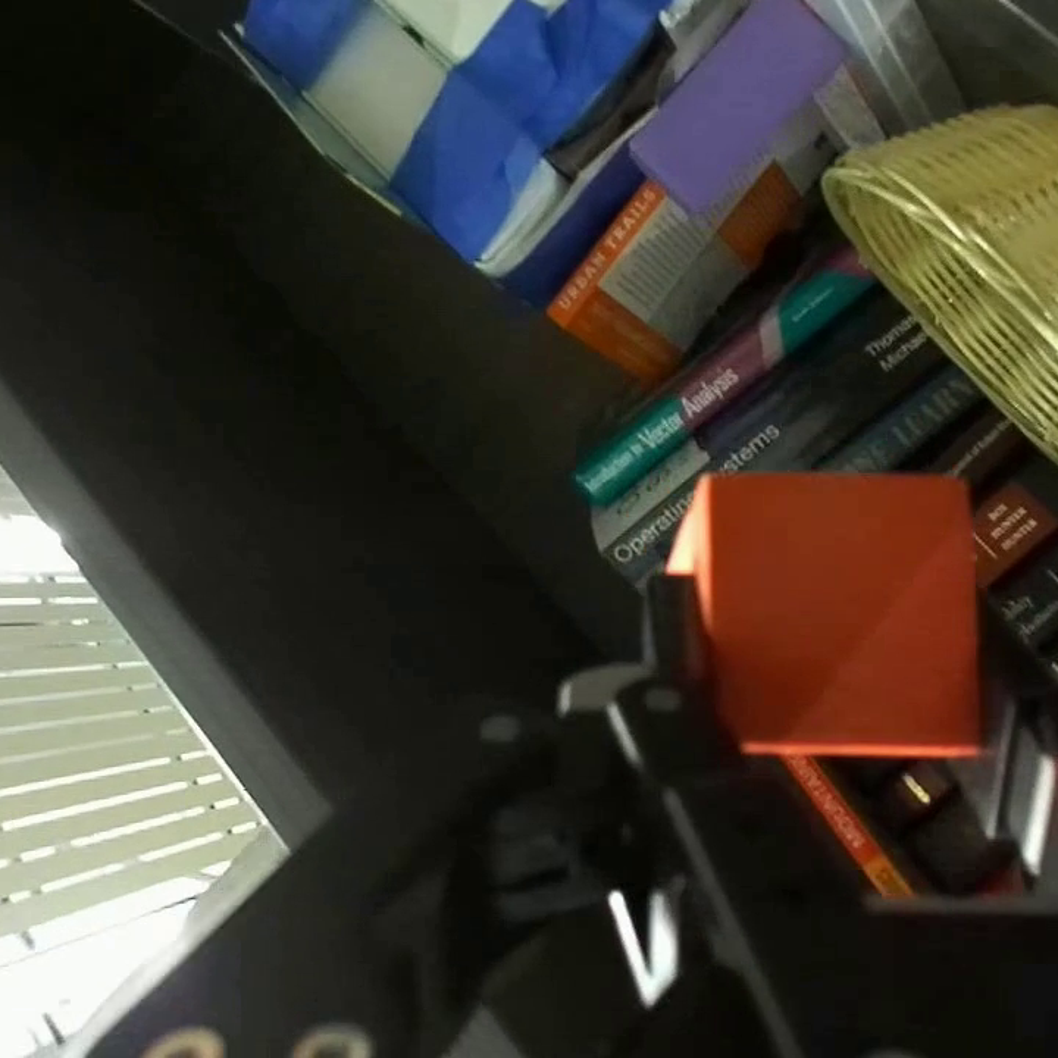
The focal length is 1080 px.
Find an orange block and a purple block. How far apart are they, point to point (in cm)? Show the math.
Orange block: pixel (829, 556), depth ≈ 14.8 cm
Purple block: pixel (776, 56), depth ≈ 37.5 cm
Gap in the image plane ≈ 17.0 cm
Depth gap = 37.5 - 14.8 = 22.7 cm
Distance = √(gap in the image plane² + depth gap²) = √(17.0² + 22.7²) = 28.4 cm
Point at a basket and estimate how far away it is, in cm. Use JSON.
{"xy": [1030, 244], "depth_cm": 31.5}
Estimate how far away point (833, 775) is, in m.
0.489
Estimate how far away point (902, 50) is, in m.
0.377
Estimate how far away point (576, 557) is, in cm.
72.5
